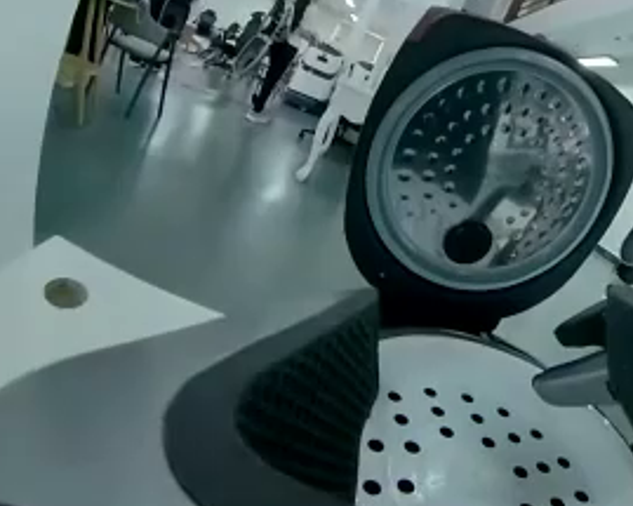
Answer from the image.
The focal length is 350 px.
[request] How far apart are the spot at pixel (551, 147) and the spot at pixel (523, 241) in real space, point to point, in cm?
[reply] Looks like 10.0 centimetres.
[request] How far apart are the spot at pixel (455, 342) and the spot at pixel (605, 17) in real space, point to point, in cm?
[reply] Looks like 369.0 centimetres.
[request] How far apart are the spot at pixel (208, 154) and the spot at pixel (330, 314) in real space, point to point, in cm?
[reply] Looks like 280.1 centimetres.
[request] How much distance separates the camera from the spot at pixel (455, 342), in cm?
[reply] That's 32.9 centimetres.
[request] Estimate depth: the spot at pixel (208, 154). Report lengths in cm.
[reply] Somewhere near 268.8 centimetres.
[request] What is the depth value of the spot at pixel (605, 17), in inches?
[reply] It's roughly 79.4 inches from the lens.
